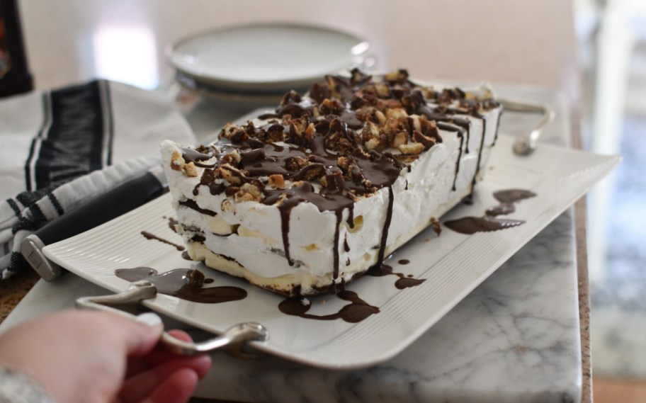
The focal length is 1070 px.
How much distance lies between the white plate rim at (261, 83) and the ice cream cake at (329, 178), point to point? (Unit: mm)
337 mm
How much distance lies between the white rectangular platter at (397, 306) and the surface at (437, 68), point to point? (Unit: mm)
538 mm
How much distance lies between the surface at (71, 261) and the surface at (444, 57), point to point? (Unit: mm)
608 mm
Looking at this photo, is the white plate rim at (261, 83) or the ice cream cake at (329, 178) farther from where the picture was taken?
The white plate rim
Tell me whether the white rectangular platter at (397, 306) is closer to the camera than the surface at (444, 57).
Yes
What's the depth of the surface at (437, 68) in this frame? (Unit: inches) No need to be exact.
46 in
